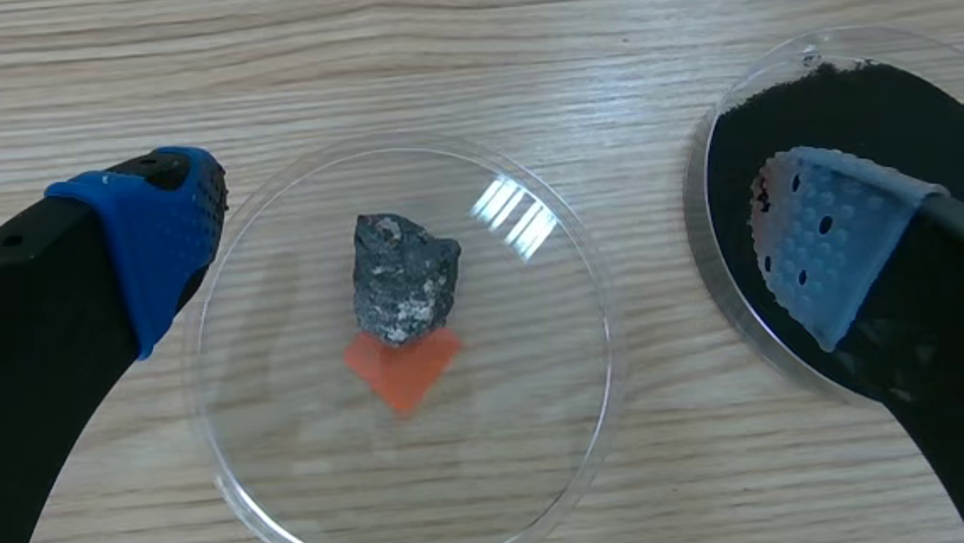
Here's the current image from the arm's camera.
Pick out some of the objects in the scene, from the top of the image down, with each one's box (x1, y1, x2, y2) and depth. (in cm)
- clear petri dish: [684, 27, 964, 405], 17.4 cm
- black powder: [706, 64, 964, 398], 16.7 cm
- dark gray rock: [354, 214, 462, 347], 14.1 cm
- orange square piece: [344, 327, 462, 415], 14.7 cm

